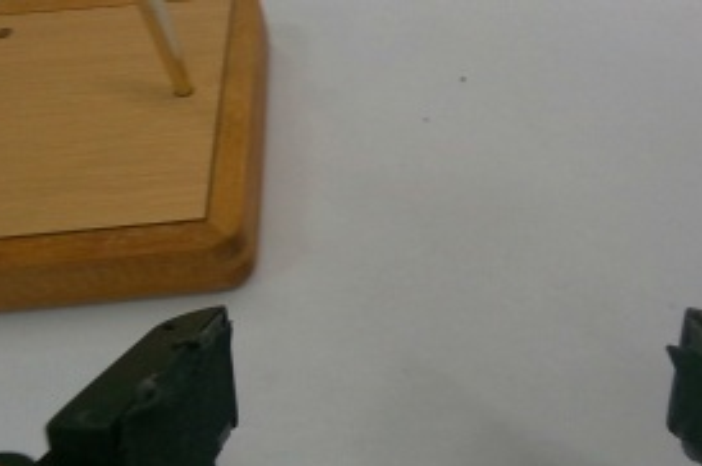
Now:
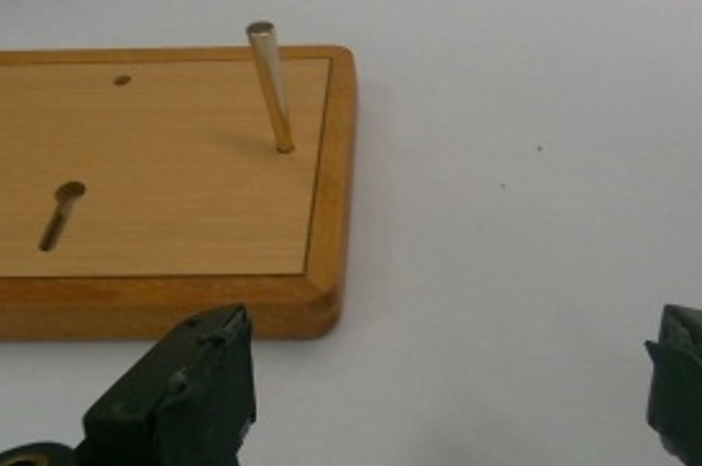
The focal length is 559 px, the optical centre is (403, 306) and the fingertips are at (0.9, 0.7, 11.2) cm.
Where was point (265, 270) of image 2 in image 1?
[163, 217]
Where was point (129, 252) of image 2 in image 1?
[12, 211]
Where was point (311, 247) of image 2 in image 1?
[213, 190]
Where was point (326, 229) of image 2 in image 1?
[230, 170]
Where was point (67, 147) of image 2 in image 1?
out of view
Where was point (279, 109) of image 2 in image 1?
[171, 53]
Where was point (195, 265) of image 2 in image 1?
[87, 218]
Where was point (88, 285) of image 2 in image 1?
out of view
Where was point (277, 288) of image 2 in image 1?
[177, 235]
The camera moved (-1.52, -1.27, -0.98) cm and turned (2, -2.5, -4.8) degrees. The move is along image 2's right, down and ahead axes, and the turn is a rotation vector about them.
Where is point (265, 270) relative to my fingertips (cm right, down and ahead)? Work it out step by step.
Match in image 1: (163, 217)
Lens distortion: small
Without the rotation = (163, 217) rotated by (-2, 2.5, 4.8) degrees = (200, 220)
Shift in x = 200 - 265 = -65 px
Pixels from centre = 200 - 403 = -203 px
Depth = (focal length × move right - pixels from centre × move ahead) / shift = (559 × (-1.52) - (-203) × (-0.98)) / (-65) = (-849.68 - 198.94) / (-65) = -1048.62 / (-65) = 16.1 cm
Right of the camera = (x - centre x) × depth / focal length = (265 - 403) × 16.1 / 559 = -4.0 cm
Down from the camera = (y - centre y) × depth / focal length = (270 - 306) × 16.1 / 559 = -1.0 cm
From the fingertips = (right, down, depth) - fingertips = (-4.0, -1.0, 16.1) - (0.9, 0.7, 11.2) = (-4.9, -1.7, 4.9) cm
Is that point where the fingertips would close? no
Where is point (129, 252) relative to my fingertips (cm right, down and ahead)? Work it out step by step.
Match in image 1: (12, 211)
Lens distortion: small
Without the rotation = (12, 211) rotated by (-2, 2.5, 4.8) degrees = (58, 203)
Shift in x = 58 - 129 = -71 px
Pixels from centre = 58 - 403 = -345 px
Depth = (focal length × move right - pixels from centre × move ahead) / shift = (559 × (-1.52) - (-345) × (-0.98)) / (-71) = (-849.68 - 338.1) / (-71) = -1187.78 / (-71) = 16.7 cm
Right of the camera = (x - centre x) × depth / focal length = (129 - 403) × 16.7 / 559 = -8.2 cm
Down from the camera = (y - centre y) × depth / focal length = (252 - 306) × 16.7 / 559 = -1.6 cm
From the fingertips = (right, down, depth) - fingertips = (-8.2, -1.6, 16.7) - (0.9, 0.7, 11.2) = (-9.1, -2.3, 5.5) cm
Is that point where the fingertips would close? no
